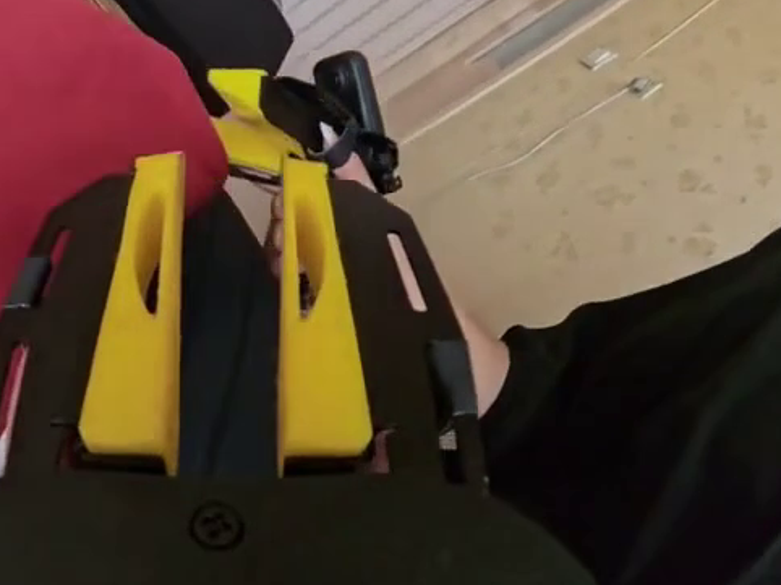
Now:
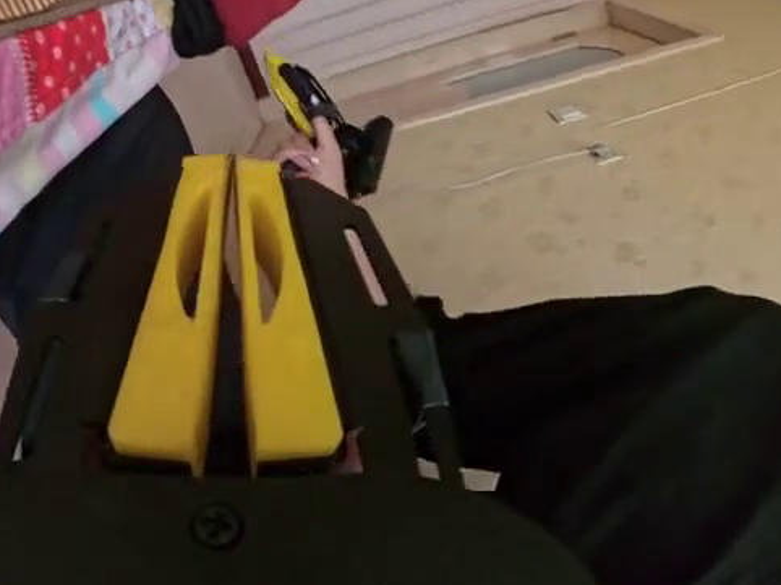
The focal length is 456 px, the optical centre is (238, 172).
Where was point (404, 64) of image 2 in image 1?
[428, 53]
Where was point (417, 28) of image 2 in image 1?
[430, 15]
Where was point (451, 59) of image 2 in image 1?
[472, 34]
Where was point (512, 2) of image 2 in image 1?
out of view
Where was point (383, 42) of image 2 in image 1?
[402, 39]
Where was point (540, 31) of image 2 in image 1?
out of view
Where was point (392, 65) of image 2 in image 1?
[418, 58]
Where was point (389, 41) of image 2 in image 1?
[407, 35]
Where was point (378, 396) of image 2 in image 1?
on the gripper
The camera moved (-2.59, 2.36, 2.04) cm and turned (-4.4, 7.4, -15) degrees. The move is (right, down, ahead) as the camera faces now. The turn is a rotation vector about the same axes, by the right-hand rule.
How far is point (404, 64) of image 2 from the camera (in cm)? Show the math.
In image 1: (428, 53)
Lens distortion: too large to triangulate
Estimated depth ≈ 307.1 cm
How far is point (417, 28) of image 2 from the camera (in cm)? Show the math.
In image 1: (430, 15)
Lens distortion: too large to triangulate
Estimated depth ≈ 293.8 cm
